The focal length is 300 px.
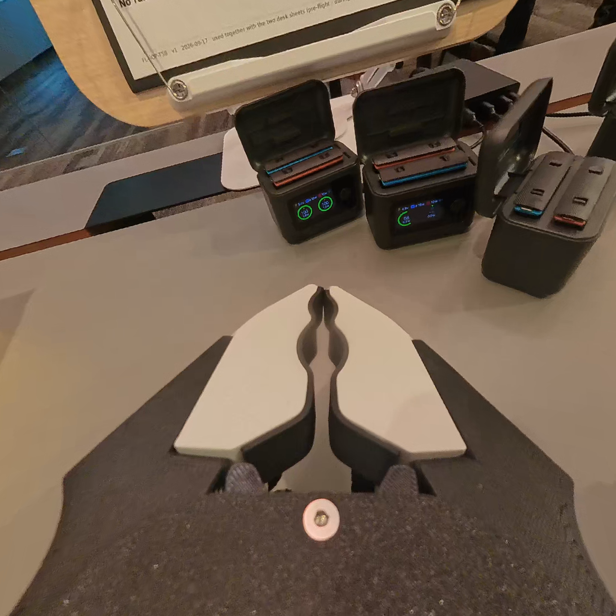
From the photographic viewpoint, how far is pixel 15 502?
18.1 cm

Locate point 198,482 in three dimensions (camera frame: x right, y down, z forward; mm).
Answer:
(-20, 33, 58)

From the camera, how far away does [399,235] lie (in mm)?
220

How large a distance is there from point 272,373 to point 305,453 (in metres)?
0.022

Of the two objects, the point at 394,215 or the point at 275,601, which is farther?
the point at 394,215

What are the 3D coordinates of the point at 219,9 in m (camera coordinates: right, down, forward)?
(-0.059, -0.202, 0.212)

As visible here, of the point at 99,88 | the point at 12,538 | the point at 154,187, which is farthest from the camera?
the point at 154,187

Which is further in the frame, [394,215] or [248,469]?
[394,215]

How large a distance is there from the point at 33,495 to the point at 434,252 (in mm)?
294

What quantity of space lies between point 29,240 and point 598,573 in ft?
1.723

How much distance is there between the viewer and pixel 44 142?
2.837 m

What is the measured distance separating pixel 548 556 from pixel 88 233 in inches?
17.30

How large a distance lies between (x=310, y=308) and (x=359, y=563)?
7.7 cm

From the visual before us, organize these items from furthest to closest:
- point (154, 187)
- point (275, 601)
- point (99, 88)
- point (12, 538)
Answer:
1. point (154, 187)
2. point (99, 88)
3. point (12, 538)
4. point (275, 601)

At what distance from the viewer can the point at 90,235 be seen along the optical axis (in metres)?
0.358

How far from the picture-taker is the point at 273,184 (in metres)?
0.230

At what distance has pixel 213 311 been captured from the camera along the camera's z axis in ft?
0.774

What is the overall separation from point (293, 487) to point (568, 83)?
480 millimetres

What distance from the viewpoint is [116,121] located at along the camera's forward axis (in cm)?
277.8

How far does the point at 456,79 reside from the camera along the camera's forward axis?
0.195 metres

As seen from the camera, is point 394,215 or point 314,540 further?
point 394,215

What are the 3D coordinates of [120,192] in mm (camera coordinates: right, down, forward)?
(-228, -142, 389)

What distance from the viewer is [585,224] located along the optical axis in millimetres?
142
